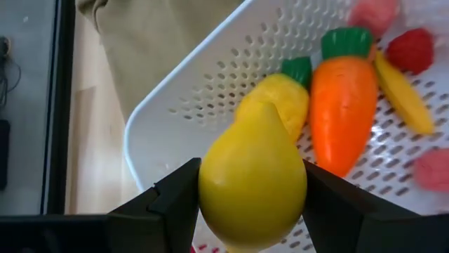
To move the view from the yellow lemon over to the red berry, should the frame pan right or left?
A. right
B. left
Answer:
A
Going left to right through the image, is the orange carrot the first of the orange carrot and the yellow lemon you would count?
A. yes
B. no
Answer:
B
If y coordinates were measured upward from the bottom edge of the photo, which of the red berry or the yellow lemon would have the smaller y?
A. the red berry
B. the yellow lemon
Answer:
B
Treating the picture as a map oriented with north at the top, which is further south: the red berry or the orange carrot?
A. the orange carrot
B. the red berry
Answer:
A
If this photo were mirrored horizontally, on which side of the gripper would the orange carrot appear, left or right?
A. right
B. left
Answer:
B
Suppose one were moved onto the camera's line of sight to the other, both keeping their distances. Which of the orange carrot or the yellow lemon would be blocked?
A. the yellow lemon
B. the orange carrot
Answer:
B
